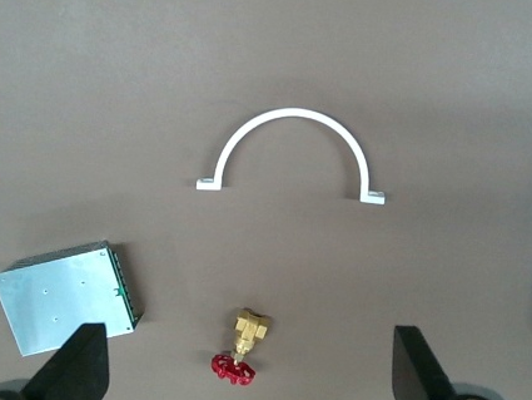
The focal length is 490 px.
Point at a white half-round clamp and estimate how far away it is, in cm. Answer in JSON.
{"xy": [372, 197], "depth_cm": 50.7}
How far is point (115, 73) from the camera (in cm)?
50.7
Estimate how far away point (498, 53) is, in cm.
50.5
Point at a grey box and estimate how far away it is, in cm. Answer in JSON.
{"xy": [64, 289], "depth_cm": 51.3}
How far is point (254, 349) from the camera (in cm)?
56.8
